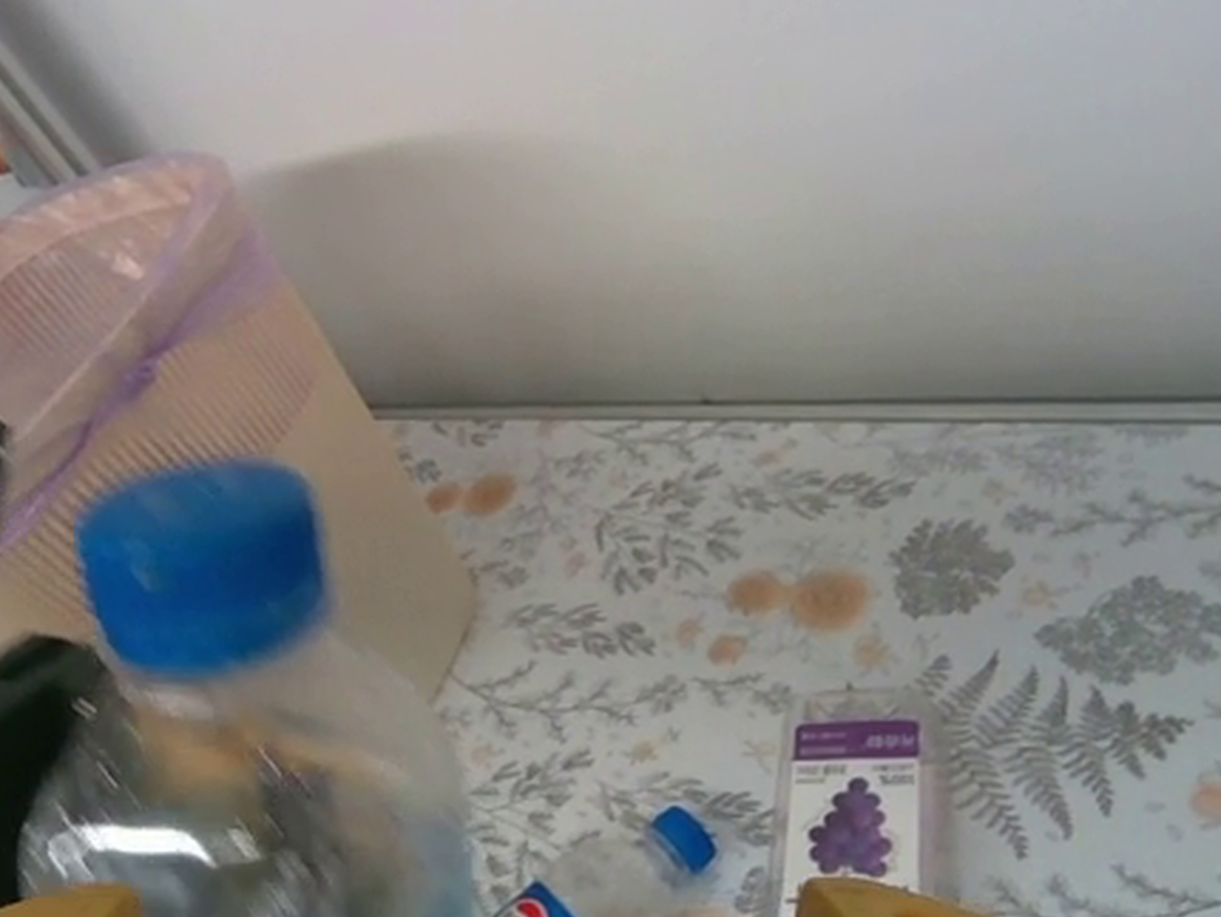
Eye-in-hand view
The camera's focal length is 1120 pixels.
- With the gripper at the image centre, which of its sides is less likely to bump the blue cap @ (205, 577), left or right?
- Right.
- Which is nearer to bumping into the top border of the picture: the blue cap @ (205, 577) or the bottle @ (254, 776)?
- The blue cap.
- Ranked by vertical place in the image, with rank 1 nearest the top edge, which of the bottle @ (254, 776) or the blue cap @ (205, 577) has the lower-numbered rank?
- The blue cap.
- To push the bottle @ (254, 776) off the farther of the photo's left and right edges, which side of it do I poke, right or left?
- Left.
